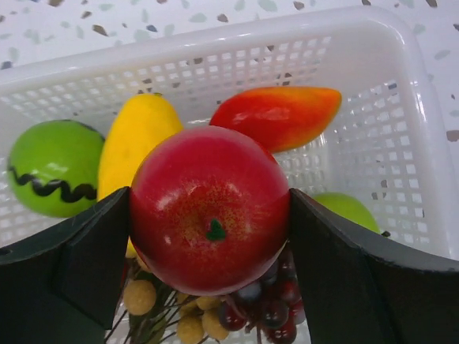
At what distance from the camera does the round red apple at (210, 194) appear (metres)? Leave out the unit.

0.114

